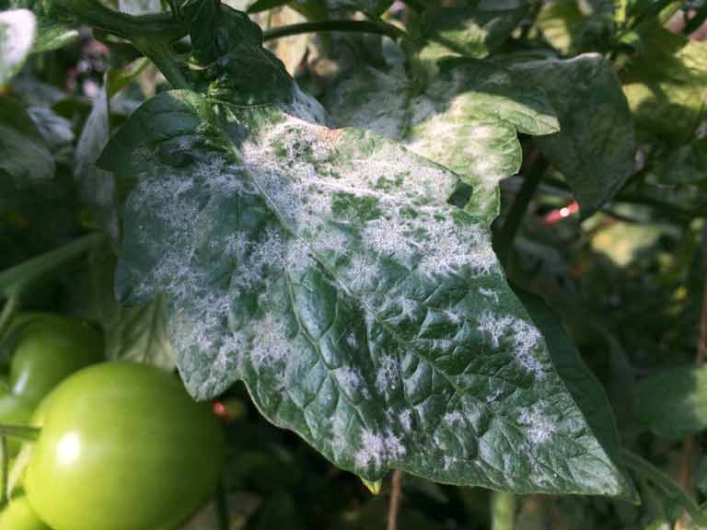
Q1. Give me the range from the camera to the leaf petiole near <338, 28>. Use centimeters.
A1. 31.1

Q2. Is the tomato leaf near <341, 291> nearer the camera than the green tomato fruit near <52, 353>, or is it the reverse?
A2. tomato leaf

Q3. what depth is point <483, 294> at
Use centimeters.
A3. 24.5

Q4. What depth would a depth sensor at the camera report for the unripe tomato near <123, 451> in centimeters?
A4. 29.8

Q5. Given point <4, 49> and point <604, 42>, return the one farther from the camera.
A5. point <604, 42>

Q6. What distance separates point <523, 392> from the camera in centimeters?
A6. 24.2

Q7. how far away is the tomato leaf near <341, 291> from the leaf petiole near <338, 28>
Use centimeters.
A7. 9.5

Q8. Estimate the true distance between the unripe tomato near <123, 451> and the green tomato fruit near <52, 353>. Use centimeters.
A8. 5.2

